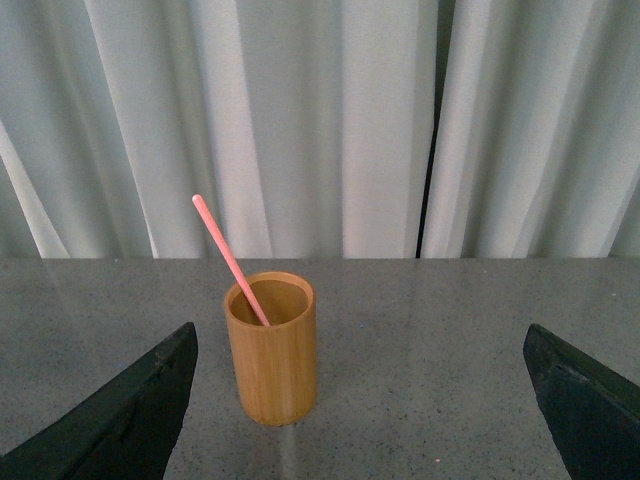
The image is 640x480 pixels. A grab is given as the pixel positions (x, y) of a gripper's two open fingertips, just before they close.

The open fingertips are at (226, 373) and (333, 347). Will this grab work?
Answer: No

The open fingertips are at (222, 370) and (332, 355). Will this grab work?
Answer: No

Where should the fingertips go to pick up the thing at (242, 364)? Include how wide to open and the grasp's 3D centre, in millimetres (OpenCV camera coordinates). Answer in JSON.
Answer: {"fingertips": [[222, 328], [319, 308]], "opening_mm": 90, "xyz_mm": [-44, 66, 361]}

